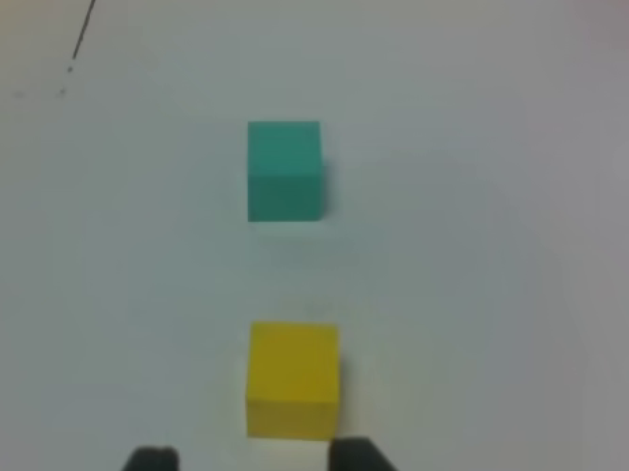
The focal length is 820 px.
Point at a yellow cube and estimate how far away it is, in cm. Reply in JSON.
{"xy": [293, 379], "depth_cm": 34.2}
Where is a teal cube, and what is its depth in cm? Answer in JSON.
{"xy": [283, 170], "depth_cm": 41.2}
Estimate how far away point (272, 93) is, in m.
0.50
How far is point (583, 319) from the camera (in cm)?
39.0
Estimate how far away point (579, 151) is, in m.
0.46
